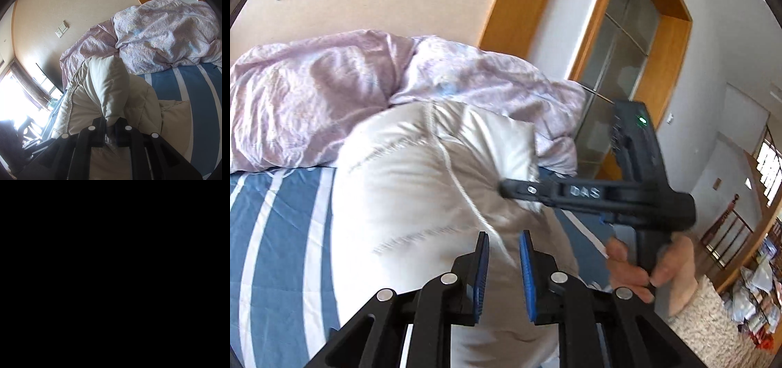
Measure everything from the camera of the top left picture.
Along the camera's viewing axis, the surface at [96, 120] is 3in out.
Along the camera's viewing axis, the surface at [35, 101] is 97in out.
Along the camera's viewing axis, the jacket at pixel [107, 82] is 3in out.
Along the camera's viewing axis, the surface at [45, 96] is 92in out.
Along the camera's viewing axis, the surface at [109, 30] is 14in out.
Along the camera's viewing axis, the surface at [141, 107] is 5in out.
